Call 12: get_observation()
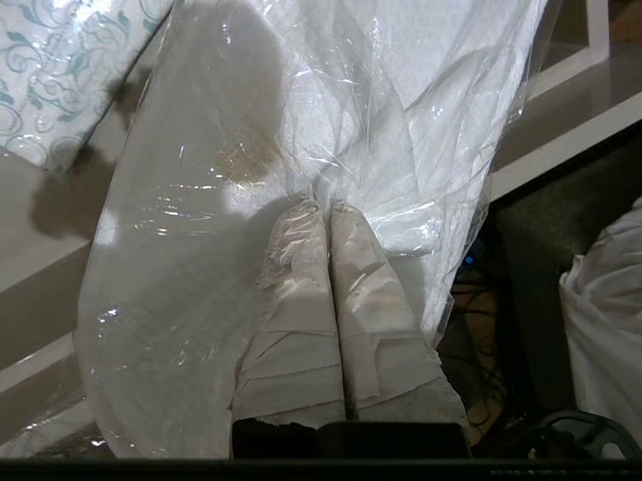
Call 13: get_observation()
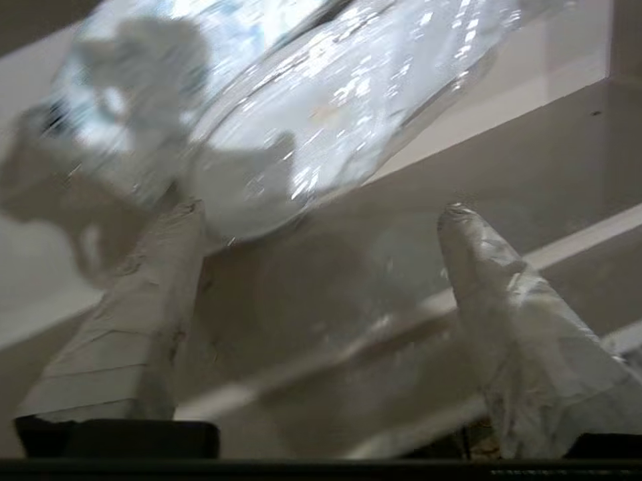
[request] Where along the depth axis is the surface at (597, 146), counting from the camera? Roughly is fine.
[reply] I'd say 12 inches.
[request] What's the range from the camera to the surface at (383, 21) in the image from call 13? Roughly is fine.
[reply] Around 10 inches.
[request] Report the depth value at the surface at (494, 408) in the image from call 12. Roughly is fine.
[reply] Looks like 53 inches.
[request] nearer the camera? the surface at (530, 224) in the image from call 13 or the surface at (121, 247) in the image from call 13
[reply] The surface at (530, 224) in the image from call 13.
